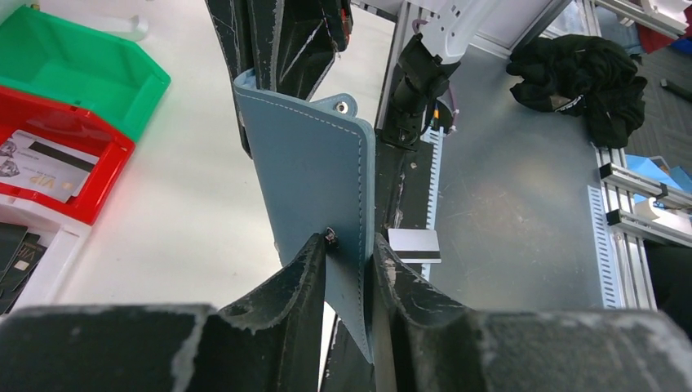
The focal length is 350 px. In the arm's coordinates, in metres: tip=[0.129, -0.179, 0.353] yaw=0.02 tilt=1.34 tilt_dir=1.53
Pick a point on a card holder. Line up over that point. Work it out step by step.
Card holder: pixel (314, 167)
Going straight down, the gripper lands at: (346, 241)
Error right in the picture ~ -0.019 m
Error up in the picture ~ 0.018 m
Picture right, in the arm's axes = (cos(yaw), sin(yaw)) = (cos(0.02), sin(0.02)) = (1.000, 0.020)
Picture up, in the arm's axes = (-sin(yaw), cos(yaw)) = (-0.020, 1.000)
Move = error right * picture right + error up * picture up = -0.019 * (1.000, 0.020) + 0.018 * (-0.020, 1.000) = (-0.019, 0.018) m
New position = tip + move = (0.129, -0.179) + (-0.019, 0.018) = (0.110, -0.161) m
Length of the move = sqrt((-0.019)**2 + 0.018**2) = 0.026 m
Lined up before the move (within 0.02 m)? 0.026 >= 0.02, so no
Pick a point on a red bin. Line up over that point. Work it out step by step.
Red bin: pixel (101, 192)
Going straight down, the gripper lands at: (346, 241)
Error right in the picture ~ -0.232 m
Error up in the picture ~ 0.143 m
Picture right, in the arm's axes = (cos(yaw), sin(yaw)) = (cos(0.02), sin(0.02)) = (1.000, 0.020)
Picture up, in the arm's axes = (-sin(yaw), cos(yaw)) = (-0.020, 1.000)
Move = error right * picture right + error up * picture up = -0.232 * (1.000, 0.020) + 0.143 * (-0.020, 1.000) = (-0.235, 0.138) m
New position = tip + move = (0.129, -0.179) + (-0.235, 0.138) = (-0.106, -0.041) m
Length of the move = sqrt((-0.235)**2 + 0.138**2) = 0.273 m
Lined up before the move (within 0.02 m)? 0.273 >= 0.02, so no
